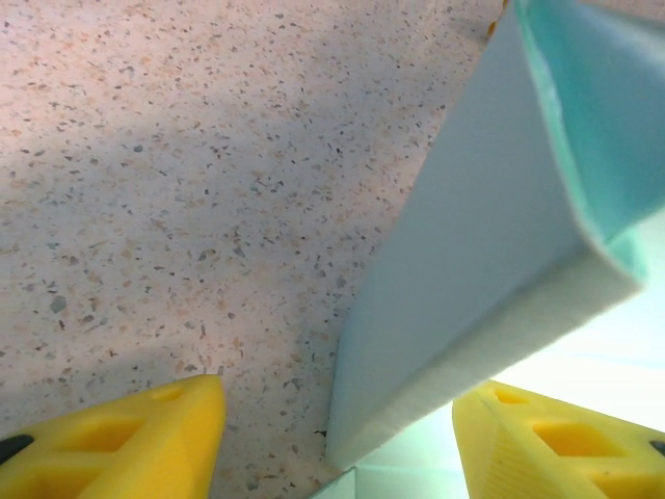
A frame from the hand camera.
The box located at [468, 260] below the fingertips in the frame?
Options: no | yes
no
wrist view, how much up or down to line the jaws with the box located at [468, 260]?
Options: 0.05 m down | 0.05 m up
0.05 m up
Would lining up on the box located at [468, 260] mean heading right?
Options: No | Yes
Yes
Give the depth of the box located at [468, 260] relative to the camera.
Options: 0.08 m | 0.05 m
0.05 m
